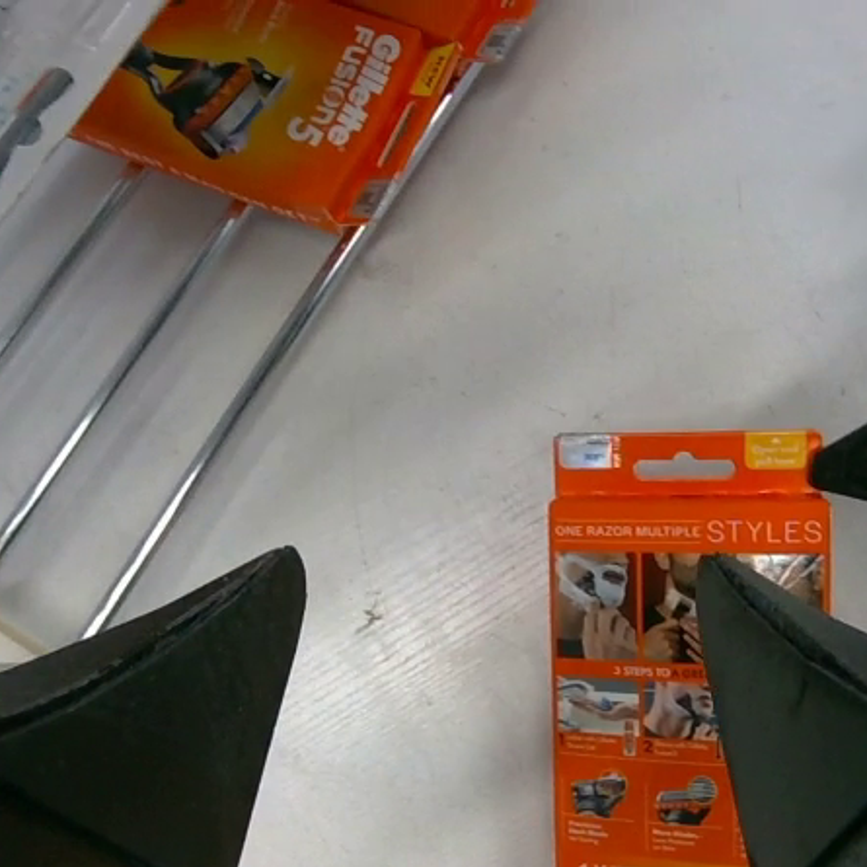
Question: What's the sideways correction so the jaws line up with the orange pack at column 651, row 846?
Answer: right 48 millimetres

